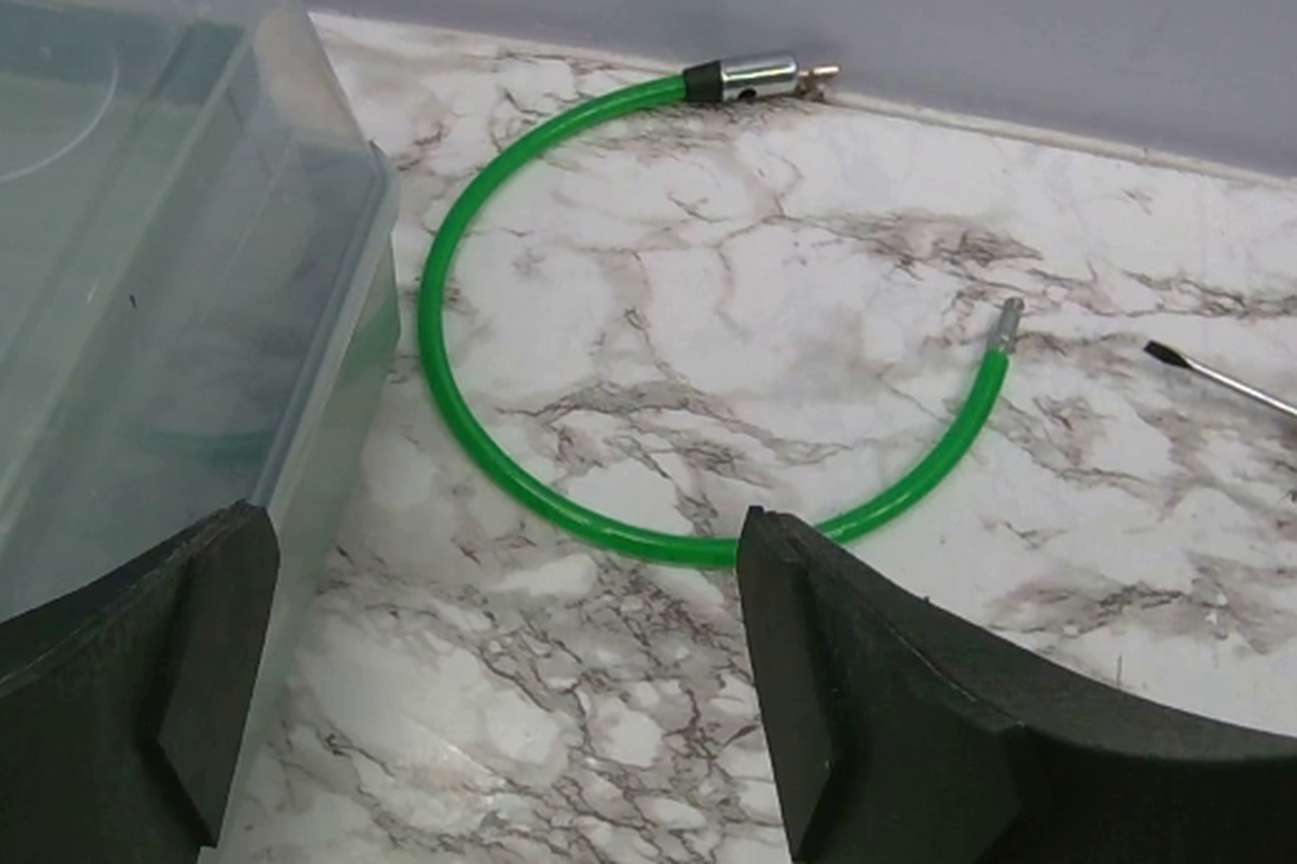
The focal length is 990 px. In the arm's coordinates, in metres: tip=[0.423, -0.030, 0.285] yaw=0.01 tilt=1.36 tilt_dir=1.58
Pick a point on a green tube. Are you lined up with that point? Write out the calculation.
Green tube: pixel (609, 534)
Spot straight below the gripper: (534, 773)
Offset right in the image ≈ 0.031 m
Offset up in the image ≈ 0.095 m
Image right, in the arm's axes = (cos(yaw), sin(yaw)) = (cos(0.01), sin(0.01)) = (1.000, 0.010)
Image up, in the arm's axes = (-sin(yaw), cos(yaw)) = (-0.010, 1.000)
Move = offset right × image right + offset up × image up = 0.031 × (1.000, 0.010) + 0.095 × (-0.010, 1.000) = (0.030, 0.095) m
New position = tip + move = (0.423, -0.030) + (0.030, 0.095) = (0.453, 0.065) m
Length of the move = √(0.030² + 0.095²) = 0.100 m
Lined up (within 0.02 m)? 0.100 ≥ 0.02, so no
